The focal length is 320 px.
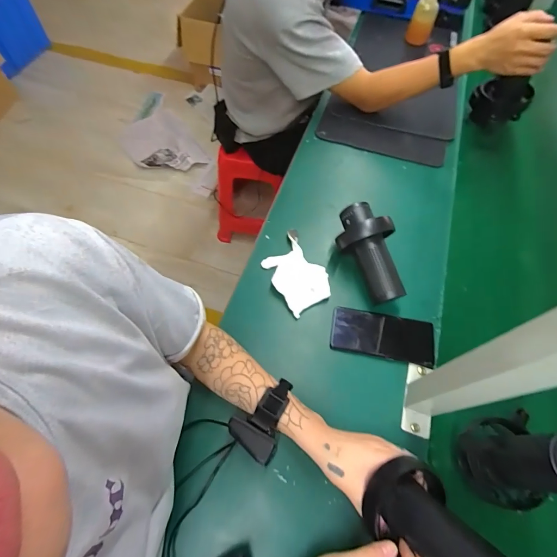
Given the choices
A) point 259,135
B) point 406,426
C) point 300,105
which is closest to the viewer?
point 406,426

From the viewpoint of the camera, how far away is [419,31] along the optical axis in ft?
3.08

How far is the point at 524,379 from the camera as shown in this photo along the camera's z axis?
10.85 inches

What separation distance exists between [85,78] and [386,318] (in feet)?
7.14

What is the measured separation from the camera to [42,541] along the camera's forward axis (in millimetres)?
85

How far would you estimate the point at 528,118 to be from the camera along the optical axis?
1.26 metres

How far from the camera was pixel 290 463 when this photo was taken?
0.43 metres

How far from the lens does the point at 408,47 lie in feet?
3.24

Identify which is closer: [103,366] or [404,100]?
[103,366]

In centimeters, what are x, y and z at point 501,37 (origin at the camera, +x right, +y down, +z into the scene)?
(39.2, -42.4, 57.2)

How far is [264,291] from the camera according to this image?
55.7 cm

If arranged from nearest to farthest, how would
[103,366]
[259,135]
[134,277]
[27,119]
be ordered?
[103,366] → [134,277] → [259,135] → [27,119]

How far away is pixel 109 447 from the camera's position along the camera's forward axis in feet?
0.78

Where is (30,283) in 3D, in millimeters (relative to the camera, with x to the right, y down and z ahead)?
(-159, 3, 208)

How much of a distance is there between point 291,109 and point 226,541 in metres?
0.93

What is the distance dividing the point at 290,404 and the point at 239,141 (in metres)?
0.86

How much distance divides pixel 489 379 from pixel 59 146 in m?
2.09

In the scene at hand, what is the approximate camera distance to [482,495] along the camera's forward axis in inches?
16.05

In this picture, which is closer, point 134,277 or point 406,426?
point 134,277

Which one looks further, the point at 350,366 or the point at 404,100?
the point at 404,100

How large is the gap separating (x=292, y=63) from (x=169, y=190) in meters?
1.03

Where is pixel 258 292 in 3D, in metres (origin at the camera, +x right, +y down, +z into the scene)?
(-0.035, 0.024, 0.556)

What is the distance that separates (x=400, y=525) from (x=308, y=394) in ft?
0.60
